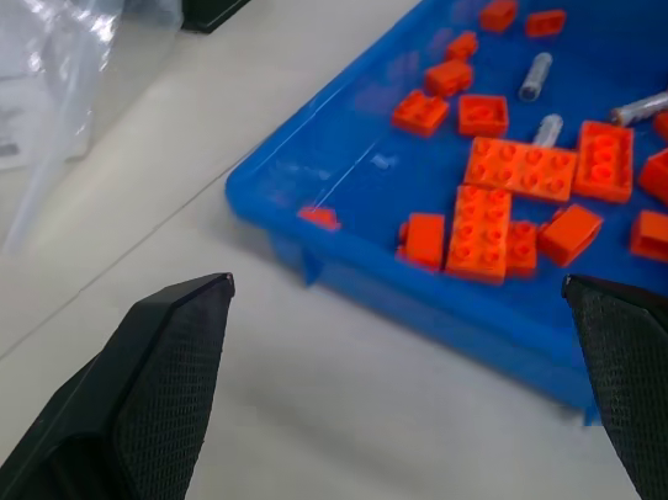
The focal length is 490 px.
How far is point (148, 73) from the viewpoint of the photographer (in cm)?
40.5

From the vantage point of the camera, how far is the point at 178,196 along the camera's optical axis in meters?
0.32

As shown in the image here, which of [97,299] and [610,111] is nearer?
[97,299]

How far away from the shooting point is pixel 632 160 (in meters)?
0.29

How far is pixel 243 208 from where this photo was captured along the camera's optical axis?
0.738 feet

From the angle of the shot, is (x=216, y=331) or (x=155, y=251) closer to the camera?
(x=216, y=331)

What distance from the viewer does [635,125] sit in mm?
318

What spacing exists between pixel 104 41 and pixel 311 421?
269mm

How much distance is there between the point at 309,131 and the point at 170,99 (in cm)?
18.8

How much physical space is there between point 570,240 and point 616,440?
18.3 cm

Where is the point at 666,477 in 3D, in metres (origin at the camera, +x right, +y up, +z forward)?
(0.047, -0.032, 0.066)

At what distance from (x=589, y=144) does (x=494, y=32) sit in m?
0.16

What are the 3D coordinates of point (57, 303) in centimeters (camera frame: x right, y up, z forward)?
(-15.5, -3.0, 27.7)

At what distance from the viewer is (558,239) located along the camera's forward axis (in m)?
0.24

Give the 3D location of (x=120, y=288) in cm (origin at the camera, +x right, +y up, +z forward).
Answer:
(-12.1, -2.2, 27.9)

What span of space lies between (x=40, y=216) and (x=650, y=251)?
1.204 feet

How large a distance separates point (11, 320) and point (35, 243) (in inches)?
2.22

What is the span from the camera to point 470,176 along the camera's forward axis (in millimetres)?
285

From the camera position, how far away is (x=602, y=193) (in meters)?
0.27

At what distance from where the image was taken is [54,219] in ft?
1.04

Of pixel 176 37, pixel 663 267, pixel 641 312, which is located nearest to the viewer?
pixel 641 312

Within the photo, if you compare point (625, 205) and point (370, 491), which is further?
point (625, 205)

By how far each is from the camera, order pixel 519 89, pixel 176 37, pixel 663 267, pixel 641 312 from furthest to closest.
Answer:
pixel 176 37
pixel 519 89
pixel 663 267
pixel 641 312
